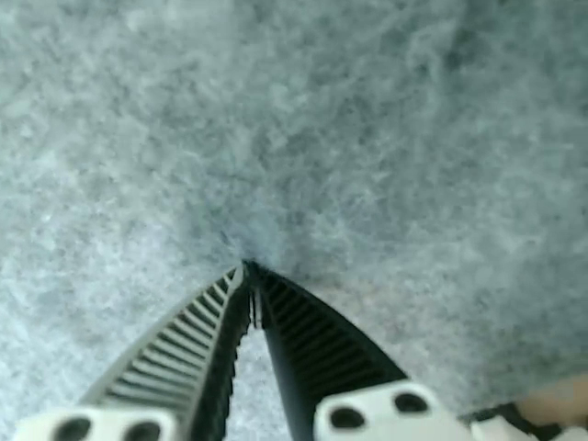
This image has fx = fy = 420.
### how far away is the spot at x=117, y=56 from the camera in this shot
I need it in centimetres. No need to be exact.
approx. 11 centimetres

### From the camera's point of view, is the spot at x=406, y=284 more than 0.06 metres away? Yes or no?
yes

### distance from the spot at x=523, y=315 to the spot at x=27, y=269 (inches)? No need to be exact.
approx. 6 inches

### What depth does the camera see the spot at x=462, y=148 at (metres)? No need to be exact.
approx. 0.12 metres

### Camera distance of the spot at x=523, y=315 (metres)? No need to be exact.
approx. 0.13 metres

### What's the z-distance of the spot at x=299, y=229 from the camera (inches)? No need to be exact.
approx. 5 inches

